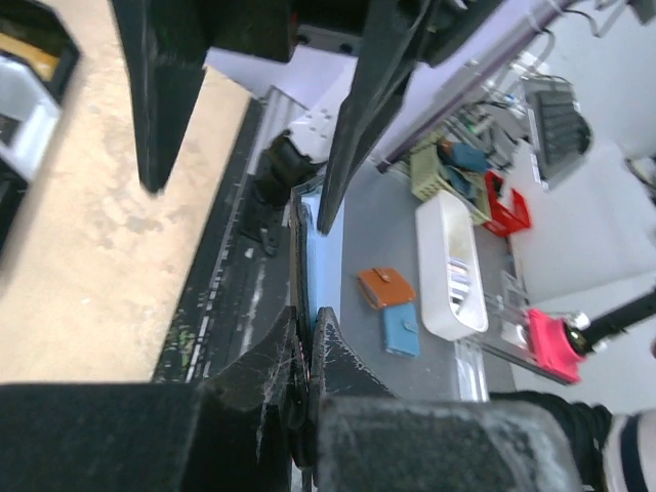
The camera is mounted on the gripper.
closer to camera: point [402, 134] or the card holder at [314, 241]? card holder at [314, 241]
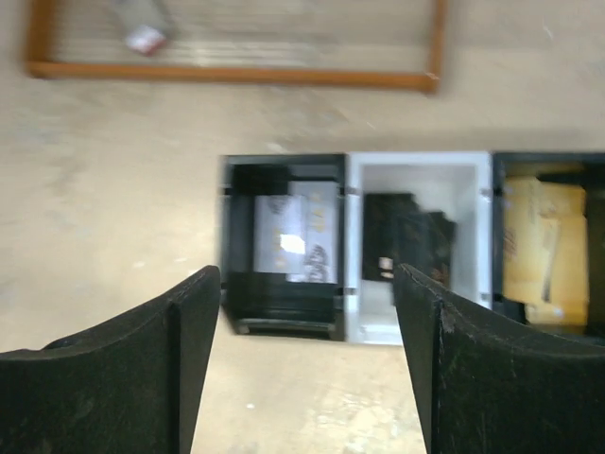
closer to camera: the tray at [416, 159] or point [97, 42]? tray at [416, 159]
